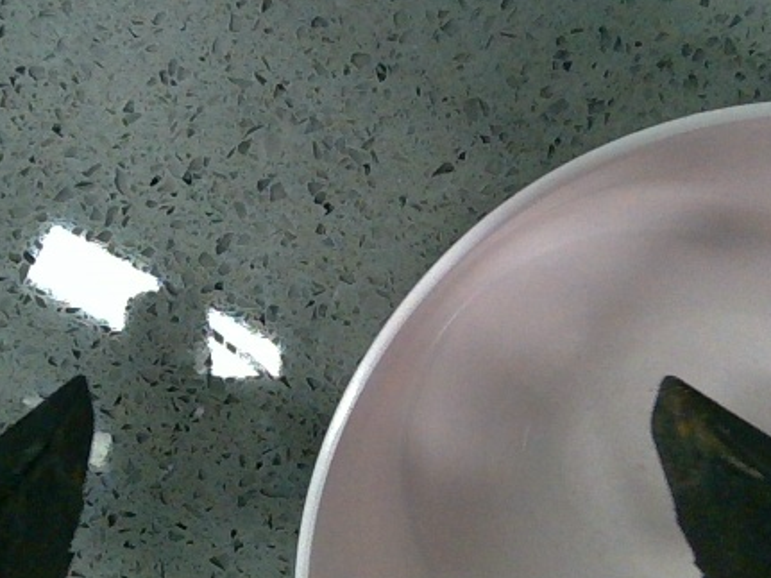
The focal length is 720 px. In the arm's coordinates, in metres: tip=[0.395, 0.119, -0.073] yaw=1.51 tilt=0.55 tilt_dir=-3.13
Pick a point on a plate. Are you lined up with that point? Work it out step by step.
Plate: at (489, 512)
Spot straight below the gripper: (357, 395)
Offset right in the image ≈ 0.025 m
Offset up in the image ≈ -0.025 m
Image right, in the arm's axes = (cos(yaw), sin(yaw)) = (cos(1.51), sin(1.51)) = (0.061, 0.998)
Image up, in the arm's axes = (-sin(yaw), cos(yaw)) = (-0.998, 0.061)
Move = offset right × image right + offset up × image up = 0.025 × (0.061, 0.998) + (-0.025) × (-0.998, 0.061) = (0.026, 0.023) m
New position = tip + move = (0.395, 0.119) + (0.026, 0.023) = (0.421, 0.142) m
Length of the move = √(0.026² + 0.023²) = 0.035 m
Lined up (within 0.02 m)? 0.035 ≥ 0.02, so no
